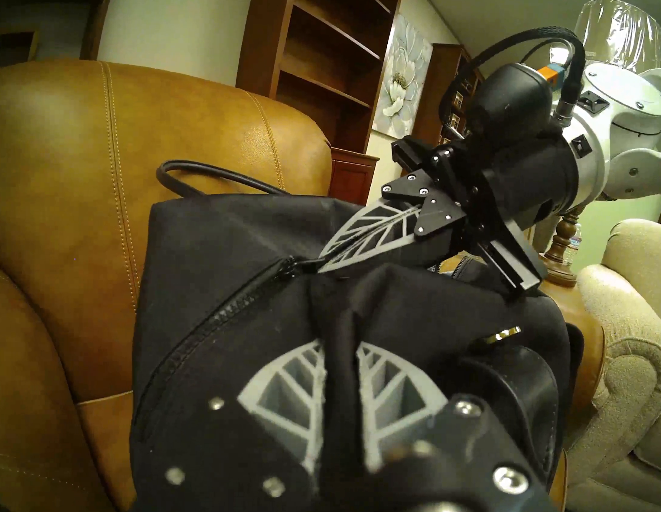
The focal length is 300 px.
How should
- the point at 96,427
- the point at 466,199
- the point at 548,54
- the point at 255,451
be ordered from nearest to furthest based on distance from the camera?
the point at 255,451, the point at 466,199, the point at 96,427, the point at 548,54

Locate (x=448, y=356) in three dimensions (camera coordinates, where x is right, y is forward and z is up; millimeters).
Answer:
(55, 132, -47)

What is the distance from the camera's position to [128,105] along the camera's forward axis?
1.272 feet

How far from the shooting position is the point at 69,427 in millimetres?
209

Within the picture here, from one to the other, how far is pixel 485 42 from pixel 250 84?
120.80 inches

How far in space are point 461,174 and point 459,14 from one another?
354.5 centimetres

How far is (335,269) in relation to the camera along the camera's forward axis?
0.166 meters

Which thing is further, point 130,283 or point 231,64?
point 231,64

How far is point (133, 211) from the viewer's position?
1.238 ft

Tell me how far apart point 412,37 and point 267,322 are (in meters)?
3.204

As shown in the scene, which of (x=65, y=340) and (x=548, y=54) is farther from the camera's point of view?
(x=548, y=54)

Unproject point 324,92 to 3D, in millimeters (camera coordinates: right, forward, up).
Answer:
(-40, 1759, 1004)

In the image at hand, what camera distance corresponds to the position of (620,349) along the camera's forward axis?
0.511 m

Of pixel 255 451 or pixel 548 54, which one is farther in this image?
pixel 548 54

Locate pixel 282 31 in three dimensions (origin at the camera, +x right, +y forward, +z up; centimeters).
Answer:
(-22.7, 128.3, 105.1)

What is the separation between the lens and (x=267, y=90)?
1.383 metres

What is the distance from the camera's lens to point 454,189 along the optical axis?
17.3 centimetres

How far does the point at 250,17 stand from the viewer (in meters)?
1.365

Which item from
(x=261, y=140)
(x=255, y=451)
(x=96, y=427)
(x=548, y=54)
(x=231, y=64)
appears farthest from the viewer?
(x=548, y=54)

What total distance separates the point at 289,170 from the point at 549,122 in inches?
20.14

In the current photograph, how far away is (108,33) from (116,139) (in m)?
1.122

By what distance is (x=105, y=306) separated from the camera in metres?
0.351

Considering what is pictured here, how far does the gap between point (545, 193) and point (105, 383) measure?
0.516m
